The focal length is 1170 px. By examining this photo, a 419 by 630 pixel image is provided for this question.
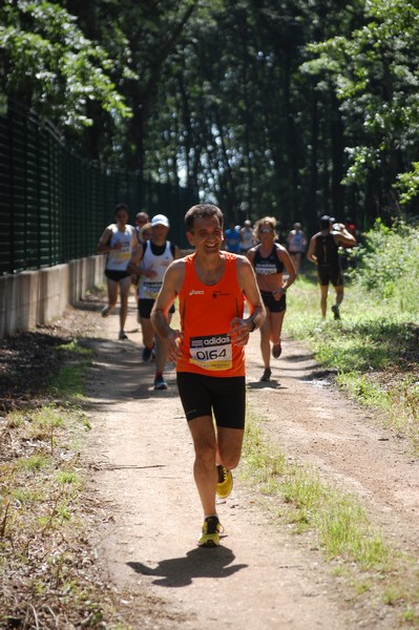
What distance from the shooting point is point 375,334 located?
1697cm

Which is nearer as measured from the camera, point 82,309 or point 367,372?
point 367,372

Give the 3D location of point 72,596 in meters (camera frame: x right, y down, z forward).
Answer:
(-0.65, 1.35, 5.61)

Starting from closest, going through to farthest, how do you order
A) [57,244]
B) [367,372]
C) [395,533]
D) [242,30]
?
[395,533], [367,372], [57,244], [242,30]

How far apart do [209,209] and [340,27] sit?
34.5 meters

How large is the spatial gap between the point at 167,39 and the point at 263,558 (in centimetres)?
3787

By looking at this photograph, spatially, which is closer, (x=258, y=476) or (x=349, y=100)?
(x=258, y=476)

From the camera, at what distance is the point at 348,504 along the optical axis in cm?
712

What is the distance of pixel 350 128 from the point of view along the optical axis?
132 feet

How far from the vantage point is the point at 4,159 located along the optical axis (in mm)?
16266

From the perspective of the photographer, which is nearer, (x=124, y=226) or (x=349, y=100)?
(x=124, y=226)

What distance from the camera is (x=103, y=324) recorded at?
21219 mm

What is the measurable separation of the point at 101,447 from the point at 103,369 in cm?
539

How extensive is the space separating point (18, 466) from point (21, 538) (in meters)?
1.78

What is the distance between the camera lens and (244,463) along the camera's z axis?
8.70 m

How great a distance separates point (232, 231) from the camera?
38.6 meters

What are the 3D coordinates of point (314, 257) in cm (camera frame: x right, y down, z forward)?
(181, -99, 2017)

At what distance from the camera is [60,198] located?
23.5m

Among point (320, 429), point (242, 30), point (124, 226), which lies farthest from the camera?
point (242, 30)

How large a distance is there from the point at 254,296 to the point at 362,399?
227 inches

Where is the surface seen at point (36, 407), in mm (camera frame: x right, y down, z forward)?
(-1604, 860, 10844)

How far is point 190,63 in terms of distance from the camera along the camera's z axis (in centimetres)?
6475

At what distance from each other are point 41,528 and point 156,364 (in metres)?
6.12
